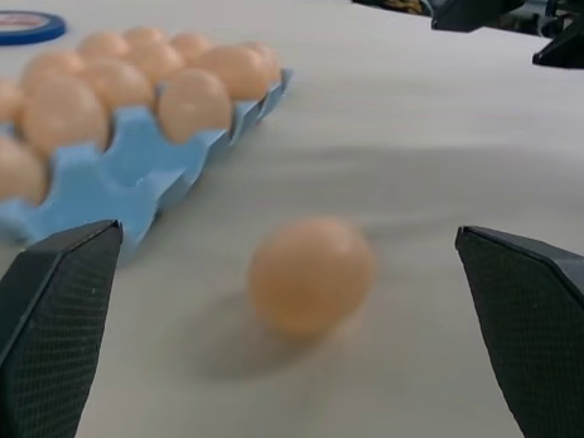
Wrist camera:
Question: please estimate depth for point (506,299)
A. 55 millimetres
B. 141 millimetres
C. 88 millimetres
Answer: C

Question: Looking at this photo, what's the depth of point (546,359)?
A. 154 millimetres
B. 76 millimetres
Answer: B

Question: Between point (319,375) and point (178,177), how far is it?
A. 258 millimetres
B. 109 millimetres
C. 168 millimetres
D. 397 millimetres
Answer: B

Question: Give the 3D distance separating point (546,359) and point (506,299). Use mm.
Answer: 13 millimetres

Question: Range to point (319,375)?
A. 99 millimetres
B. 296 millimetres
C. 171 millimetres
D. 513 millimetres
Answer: C

